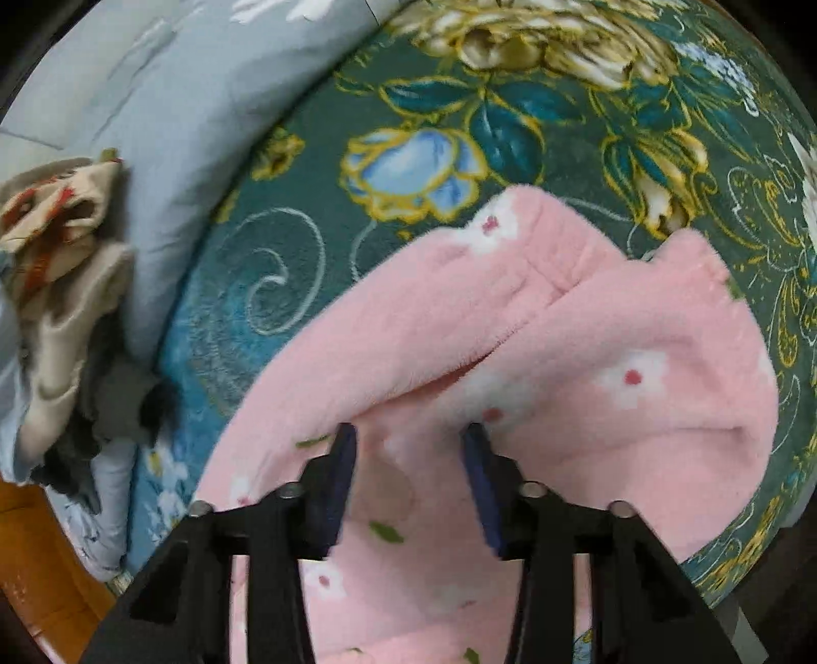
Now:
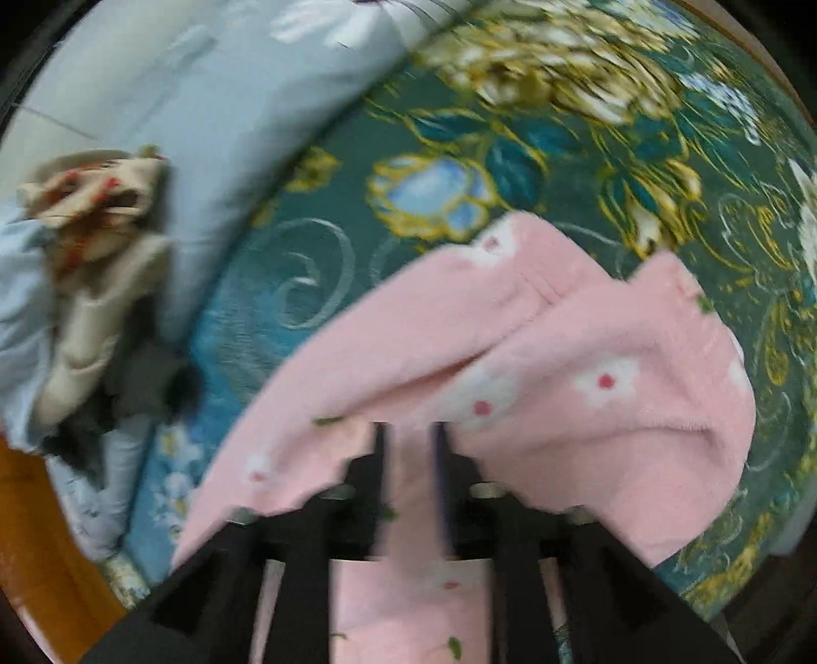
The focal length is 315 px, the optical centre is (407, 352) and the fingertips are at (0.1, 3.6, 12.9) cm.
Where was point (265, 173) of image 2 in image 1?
[225, 163]
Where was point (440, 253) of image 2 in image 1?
[430, 238]
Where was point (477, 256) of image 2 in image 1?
[474, 239]
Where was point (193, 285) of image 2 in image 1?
[158, 294]
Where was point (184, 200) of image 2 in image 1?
[142, 203]
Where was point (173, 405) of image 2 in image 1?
[151, 426]
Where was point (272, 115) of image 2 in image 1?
[231, 98]
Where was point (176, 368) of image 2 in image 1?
[149, 386]
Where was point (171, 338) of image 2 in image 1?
[140, 355]
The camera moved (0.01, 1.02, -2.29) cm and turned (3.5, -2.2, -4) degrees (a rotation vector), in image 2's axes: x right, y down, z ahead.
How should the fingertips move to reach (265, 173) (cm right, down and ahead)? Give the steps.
In image 1: (225, 163)
Lens distortion: too large to triangulate
Depth ≈ 19.0 cm
Right of the camera ≈ -10.6 cm
Down from the camera ≈ -13.3 cm
Offset = (right, down, depth) - fingertips = (-10.6, -13.3, 19.0) - (0.1, 3.6, 12.9) = (-10.7, -16.9, 6.1) cm
Between the fingers? no
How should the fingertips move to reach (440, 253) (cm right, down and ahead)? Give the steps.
In image 1: (430, 238)
Lens distortion: small
Without the rotation = (430, 238) rotated by (-3.5, 2.2, 4) degrees = (449, 261)
Disparity in x = 449 - 440 = 9 px, too small to triangulate
Depth ≈ 14.5 cm
Right of the camera ≈ 1.6 cm
Down from the camera ≈ -4.7 cm
Offset = (right, down, depth) - fingertips = (1.6, -4.7, 14.5) - (0.1, 3.6, 12.9) = (1.5, -8.3, 1.6) cm
Between the fingers? no
